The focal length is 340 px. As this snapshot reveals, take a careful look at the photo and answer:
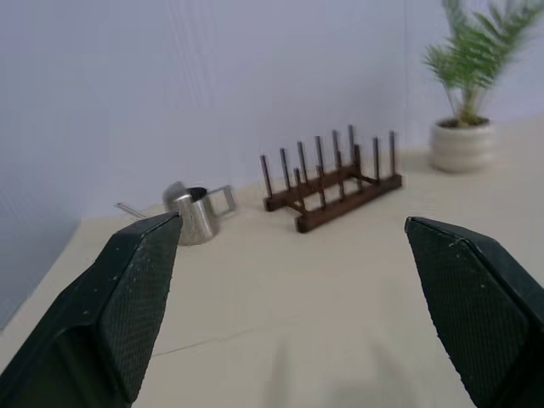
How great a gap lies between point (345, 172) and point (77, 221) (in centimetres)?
51.3

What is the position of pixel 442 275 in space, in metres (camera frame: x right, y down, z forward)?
(0.043, 0.018, 0.083)

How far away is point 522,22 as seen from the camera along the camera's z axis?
460 millimetres

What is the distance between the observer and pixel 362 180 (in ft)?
1.92

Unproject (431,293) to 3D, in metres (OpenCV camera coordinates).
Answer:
(0.043, 0.024, 0.090)

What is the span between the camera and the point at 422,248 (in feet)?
0.31

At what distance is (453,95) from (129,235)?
0.62m

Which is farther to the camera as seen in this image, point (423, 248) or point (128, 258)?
point (423, 248)

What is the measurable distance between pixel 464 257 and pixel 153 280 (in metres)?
0.07

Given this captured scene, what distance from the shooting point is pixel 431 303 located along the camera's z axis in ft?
0.29

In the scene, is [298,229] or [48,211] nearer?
[298,229]

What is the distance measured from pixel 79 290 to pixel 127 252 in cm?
1.2

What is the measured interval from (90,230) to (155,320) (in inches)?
24.06

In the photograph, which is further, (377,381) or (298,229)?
(298,229)

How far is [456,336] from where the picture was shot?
78 mm

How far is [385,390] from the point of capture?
0.25 m

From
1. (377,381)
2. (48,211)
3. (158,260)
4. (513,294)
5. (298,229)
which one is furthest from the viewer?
(48,211)

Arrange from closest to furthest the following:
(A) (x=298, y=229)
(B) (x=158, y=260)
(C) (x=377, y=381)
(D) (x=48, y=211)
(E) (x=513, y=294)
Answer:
(E) (x=513, y=294)
(B) (x=158, y=260)
(C) (x=377, y=381)
(A) (x=298, y=229)
(D) (x=48, y=211)

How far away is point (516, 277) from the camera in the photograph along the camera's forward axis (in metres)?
0.07

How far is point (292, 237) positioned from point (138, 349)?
1.334 ft

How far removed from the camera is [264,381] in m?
0.28

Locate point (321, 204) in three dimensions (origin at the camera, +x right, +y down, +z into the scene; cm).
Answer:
(7.4, -0.1, 49.2)

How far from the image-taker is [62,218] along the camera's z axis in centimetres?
63.5
